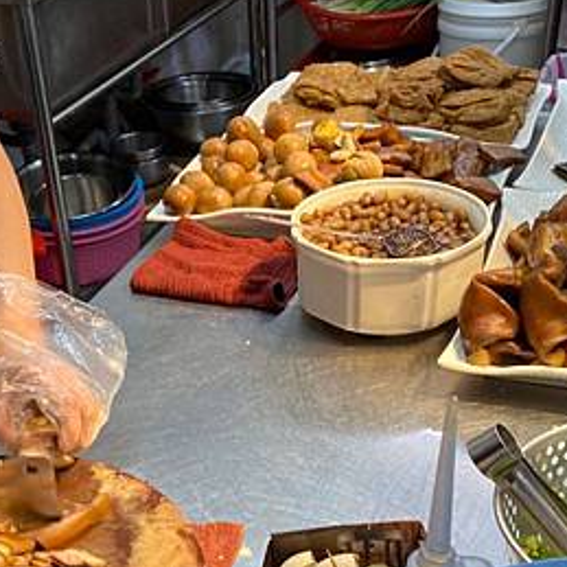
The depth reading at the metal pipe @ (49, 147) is 2.14 meters.
